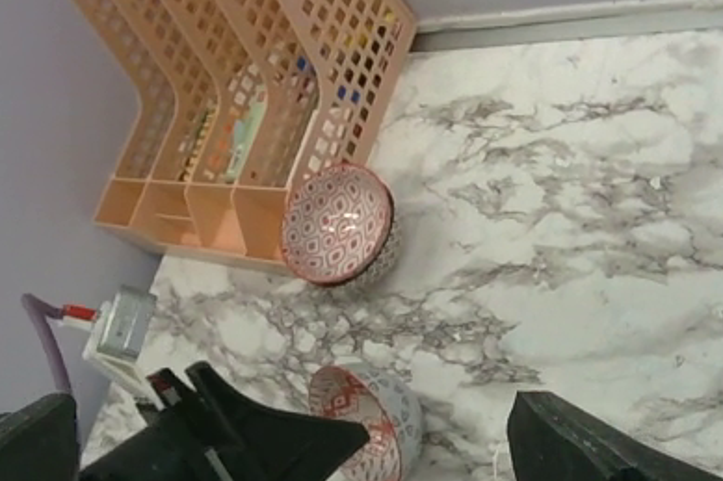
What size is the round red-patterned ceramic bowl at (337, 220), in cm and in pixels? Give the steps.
Real size ≈ 11.5 cm
Edges: (319, 283), (354, 165)
Apparent size = √((354 − 319)² + (283 − 165)²) = 123 px
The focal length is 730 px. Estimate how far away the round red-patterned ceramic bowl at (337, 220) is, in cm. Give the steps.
Depth = focal length × real size / apparent size = 730 × 11.5 / 123 = 68.3 cm
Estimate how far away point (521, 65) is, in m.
0.713
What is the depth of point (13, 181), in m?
0.841
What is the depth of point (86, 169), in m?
0.905
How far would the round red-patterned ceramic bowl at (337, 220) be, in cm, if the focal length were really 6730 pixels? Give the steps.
Depth = focal length × real size / apparent size = 6730 × 11.5 / 123 = 629.2 cm
